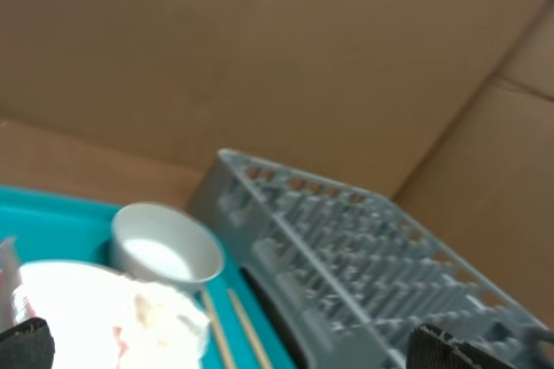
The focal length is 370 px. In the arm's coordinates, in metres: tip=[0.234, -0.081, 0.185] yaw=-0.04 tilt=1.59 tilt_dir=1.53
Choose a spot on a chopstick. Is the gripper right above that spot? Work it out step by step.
Chopstick: at (257, 345)
Going straight down, the gripper lands: below the image
Offset right in the image ≈ 0.127 m
Offset up in the image ≈ 0.212 m
Image right, in the arm's axes = (cos(yaw), sin(yaw)) = (cos(-0.04), sin(-0.04)) = (0.999, -0.040)
Image up, in the arm's axes = (-sin(yaw), cos(yaw)) = (0.040, 0.999)
Move = offset right × image right + offset up × image up = 0.127 × (0.999, -0.040) + 0.212 × (0.040, 0.999) = (0.135, 0.207) m
New position = tip + move = (0.234, -0.081) + (0.135, 0.207) = (0.369, 0.126) m
Distance to move = √(0.135² + 0.207²) = 0.247 m
Lined up (within 0.02 m)? 0.247 ≥ 0.02, so no
